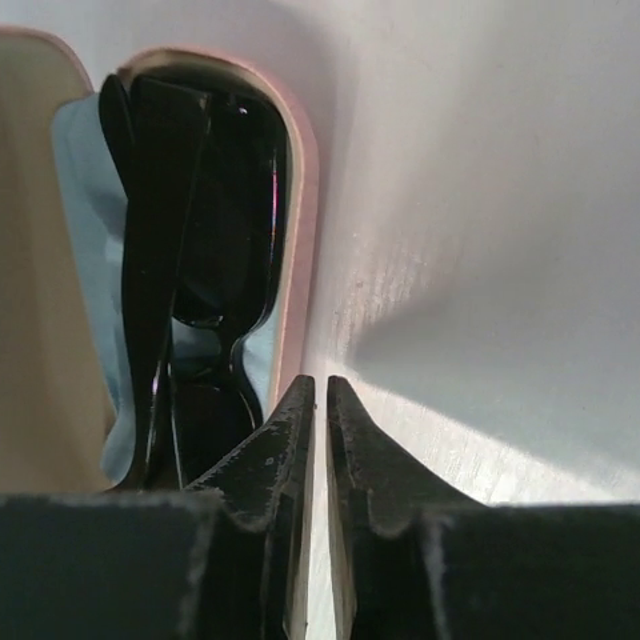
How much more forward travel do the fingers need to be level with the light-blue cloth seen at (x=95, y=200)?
2.6 cm.
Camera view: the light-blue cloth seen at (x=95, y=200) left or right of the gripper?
Left.
